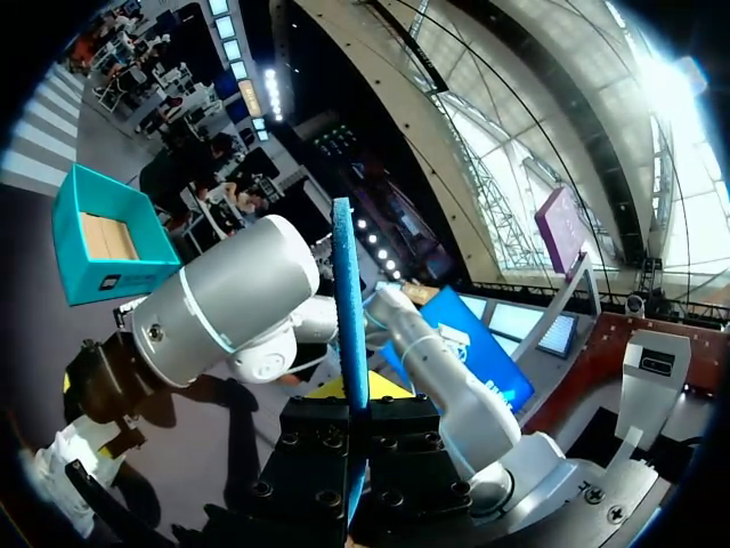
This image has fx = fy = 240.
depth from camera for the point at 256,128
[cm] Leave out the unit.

472.6

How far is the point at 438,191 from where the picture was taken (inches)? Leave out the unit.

213.0

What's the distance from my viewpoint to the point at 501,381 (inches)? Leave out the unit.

51.5

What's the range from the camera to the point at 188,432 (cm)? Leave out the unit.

35.1

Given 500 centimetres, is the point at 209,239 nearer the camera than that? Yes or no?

yes

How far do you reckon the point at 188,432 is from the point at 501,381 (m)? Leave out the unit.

1.655

